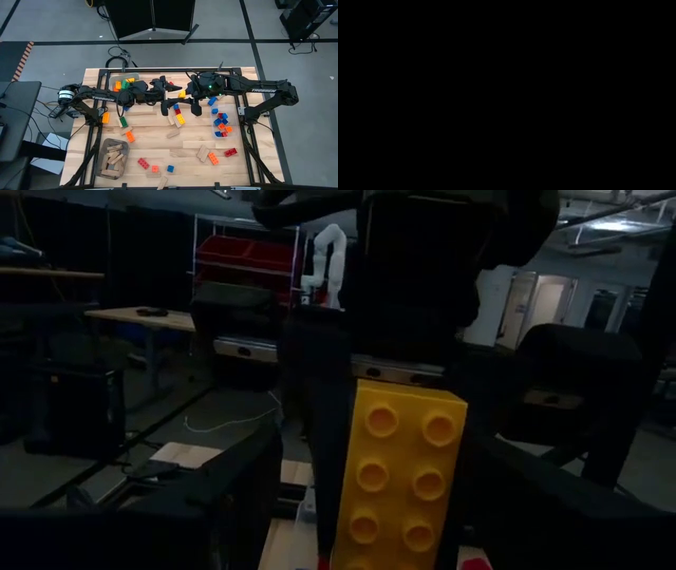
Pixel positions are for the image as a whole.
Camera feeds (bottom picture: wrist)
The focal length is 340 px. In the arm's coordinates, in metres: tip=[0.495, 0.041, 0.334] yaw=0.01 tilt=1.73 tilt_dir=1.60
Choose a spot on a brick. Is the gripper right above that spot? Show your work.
Brick: at (402, 465)
Spot straight below the gripper: (371, 443)
Error right in the picture ≈ 0.007 m
Error up in the picture ≈ -0.016 m
Picture right, in the arm's axes = (cos(yaw), sin(yaw)) = (cos(0.01), sin(0.01)) = (1.000, 0.010)
Picture up, in the arm's axes = (-sin(yaw), cos(yaw)) = (-0.010, 1.000)
Move = error right × picture right + error up × picture up = 0.007 × (1.000, 0.010) + (-0.016) × (-0.010, 1.000) = (0.007, -0.016) m
Target = tip + move = (0.495, 0.041) + (0.007, -0.016) = (0.502, 0.025) m
Distance to move = √(0.007² + (-0.016)²) = 0.017 m
Lined up (within 0.02 m)? 0.017 < 0.02, so yes
